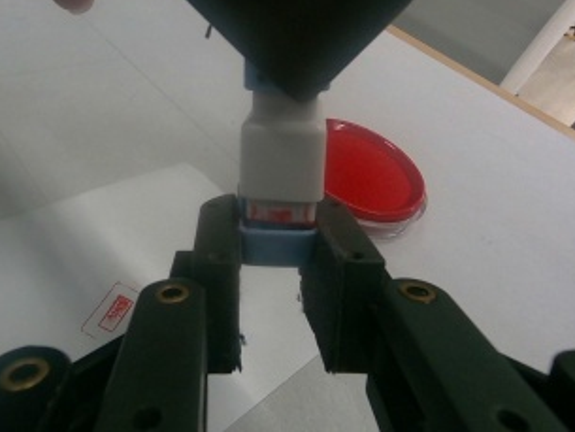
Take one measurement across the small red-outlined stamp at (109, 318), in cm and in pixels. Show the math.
Actual span ≈ 2.0 cm
Endpoints: (96, 337), (132, 288)
Apparent span = √((132 - 96)² + (337 - 288)²) = 61 px
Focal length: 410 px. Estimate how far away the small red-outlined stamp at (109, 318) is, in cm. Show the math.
Depth = focal length · actual span / apparent span = 410 · 2.0 / 61 = 13.4 cm
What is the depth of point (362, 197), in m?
0.195
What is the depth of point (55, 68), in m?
0.228
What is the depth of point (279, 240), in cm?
8.9
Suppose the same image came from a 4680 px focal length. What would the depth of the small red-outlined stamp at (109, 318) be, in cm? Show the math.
Depth = focal length · actual span / apparent span = 4680 · 2.0 / 61 = 153.4 cm
